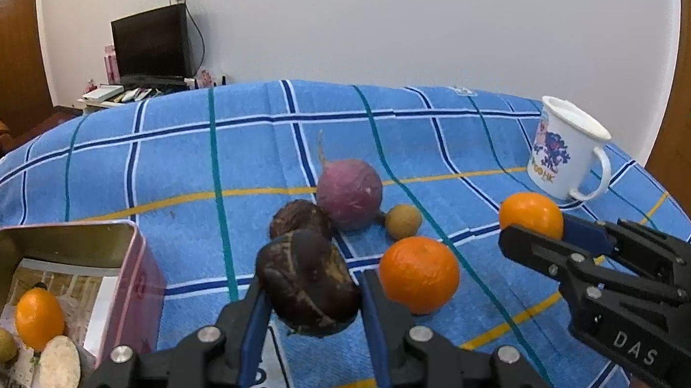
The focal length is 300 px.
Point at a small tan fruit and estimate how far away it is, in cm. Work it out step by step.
Position in the image: (402, 220)
Opposite edges: (384, 226), (422, 215)
Size in pixels = sqrt((422 - 384)^2 + (226 - 215)^2) = 40 px
Actual size: about 2.9 cm
Depth = focal length * actual size / size in pixels = 300 * 2.9 / 40 = 21.8 cm
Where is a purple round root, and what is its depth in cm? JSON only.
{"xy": [347, 194], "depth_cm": 19.1}
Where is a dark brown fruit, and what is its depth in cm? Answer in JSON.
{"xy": [307, 284], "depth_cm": 9.5}
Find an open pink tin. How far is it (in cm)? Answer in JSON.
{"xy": [129, 260], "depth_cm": 12.7}
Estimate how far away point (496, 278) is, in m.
0.178
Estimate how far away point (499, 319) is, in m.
0.152
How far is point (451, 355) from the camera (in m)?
0.066
